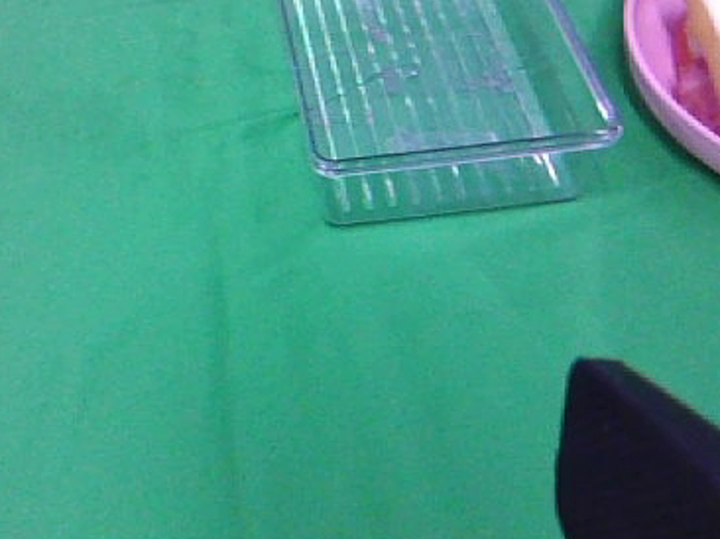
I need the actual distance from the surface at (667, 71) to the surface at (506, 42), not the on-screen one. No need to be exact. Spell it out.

eighty-one millimetres

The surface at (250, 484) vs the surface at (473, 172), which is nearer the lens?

the surface at (250, 484)

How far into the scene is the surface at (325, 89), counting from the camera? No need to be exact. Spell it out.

four hundred ninety-seven millimetres

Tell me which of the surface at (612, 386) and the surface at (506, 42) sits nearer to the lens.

the surface at (612, 386)

